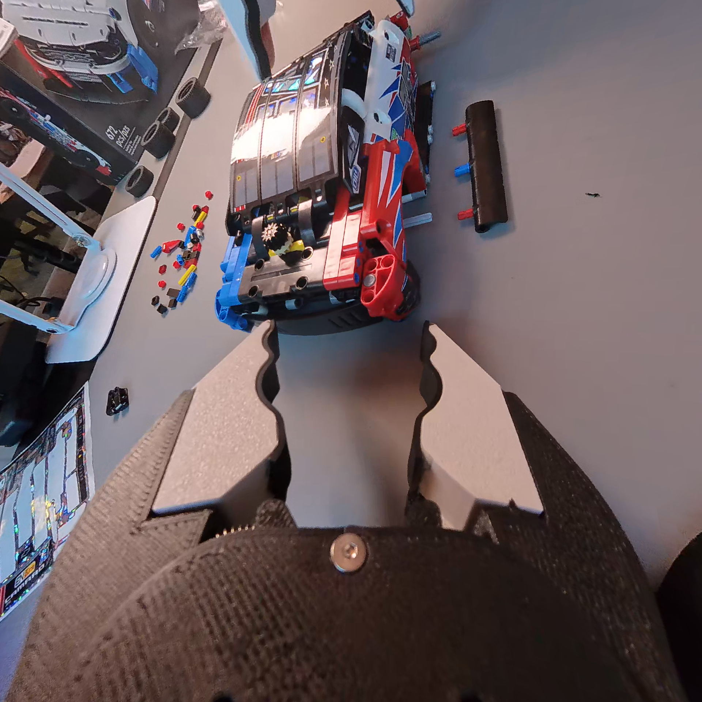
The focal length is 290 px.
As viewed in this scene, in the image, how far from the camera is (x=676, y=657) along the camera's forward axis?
0.262 ft

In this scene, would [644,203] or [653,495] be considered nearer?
[653,495]

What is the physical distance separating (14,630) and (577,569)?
0.42 m

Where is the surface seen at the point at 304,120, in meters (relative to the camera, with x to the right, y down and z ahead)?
(-0.023, -0.114, 0.145)

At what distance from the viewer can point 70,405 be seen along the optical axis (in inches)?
12.51

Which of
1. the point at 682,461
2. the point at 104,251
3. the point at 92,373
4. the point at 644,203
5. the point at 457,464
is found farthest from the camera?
the point at 104,251

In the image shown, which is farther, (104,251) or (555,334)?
(104,251)

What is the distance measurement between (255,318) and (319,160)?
8.6 cm

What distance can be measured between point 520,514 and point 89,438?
0.36m

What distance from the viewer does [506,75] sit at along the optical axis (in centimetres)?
18.0

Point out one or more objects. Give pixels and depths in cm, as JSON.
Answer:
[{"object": "grey counter", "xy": [588, 285], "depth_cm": 12.6}, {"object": "black bar", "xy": [486, 165], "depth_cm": 16.0}, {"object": "car", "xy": [323, 182], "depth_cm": 13.6}, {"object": "box", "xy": [76, 83], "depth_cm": 39.8}]

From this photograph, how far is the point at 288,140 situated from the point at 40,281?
393.7cm

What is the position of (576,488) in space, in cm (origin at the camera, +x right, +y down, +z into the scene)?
(4.9, 3.0, 6.4)

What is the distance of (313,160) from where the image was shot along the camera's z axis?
0.14 m

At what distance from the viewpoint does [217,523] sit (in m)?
0.06

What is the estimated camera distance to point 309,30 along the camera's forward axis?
325 millimetres

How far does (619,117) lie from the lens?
0.14 metres

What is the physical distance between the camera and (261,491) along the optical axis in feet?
0.23
